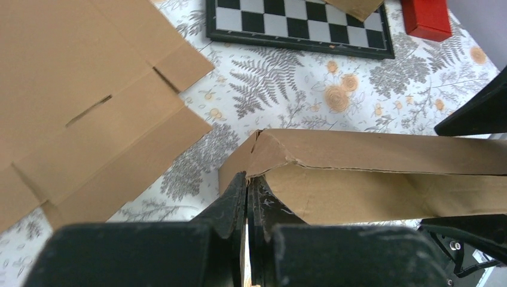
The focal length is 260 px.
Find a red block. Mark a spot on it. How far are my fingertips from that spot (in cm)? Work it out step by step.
Where the fingertips would meet: pixel (250, 178), depth ≈ 14.9 cm
Red block: pixel (425, 12), depth ≈ 47.2 cm
Ahead = object depth - fingertip depth = 47.2 - 14.9 = 32.3 cm
Right of the fingertips ≈ 31.9 cm
Down from the fingertips ≈ -26.8 cm
Total distance = sqrt(ahead^2 + right^2 + down^2) = sqrt(32.3^2 + 31.9^2 + (-26.8)^2) = 52.7 cm
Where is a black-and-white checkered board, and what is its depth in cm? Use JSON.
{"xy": [293, 24], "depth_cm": 39.2}
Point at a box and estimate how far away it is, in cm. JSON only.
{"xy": [99, 63], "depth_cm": 31.1}
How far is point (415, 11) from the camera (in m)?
0.468
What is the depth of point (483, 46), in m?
0.530
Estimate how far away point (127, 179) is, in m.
0.269
